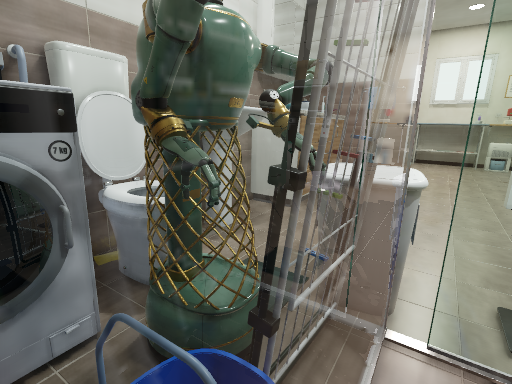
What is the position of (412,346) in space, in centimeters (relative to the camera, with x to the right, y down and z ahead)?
(52.8, 52.1, 95.3)

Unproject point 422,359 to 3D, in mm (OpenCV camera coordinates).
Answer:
(540, 543, 916)

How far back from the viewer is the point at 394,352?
94.1 centimetres

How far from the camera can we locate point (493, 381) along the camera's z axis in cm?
83.7

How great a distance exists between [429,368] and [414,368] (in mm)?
48

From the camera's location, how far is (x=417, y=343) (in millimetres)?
967

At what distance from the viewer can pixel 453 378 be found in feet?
2.784

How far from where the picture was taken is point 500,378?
0.839m

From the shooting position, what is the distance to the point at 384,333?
0.999 meters

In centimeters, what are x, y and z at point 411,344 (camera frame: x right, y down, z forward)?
(53.0, 51.9, 96.2)

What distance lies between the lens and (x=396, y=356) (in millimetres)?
925

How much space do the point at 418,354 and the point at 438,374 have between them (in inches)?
3.10

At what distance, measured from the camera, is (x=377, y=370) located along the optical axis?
0.870m

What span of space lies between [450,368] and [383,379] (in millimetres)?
234

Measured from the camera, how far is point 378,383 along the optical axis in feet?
2.708
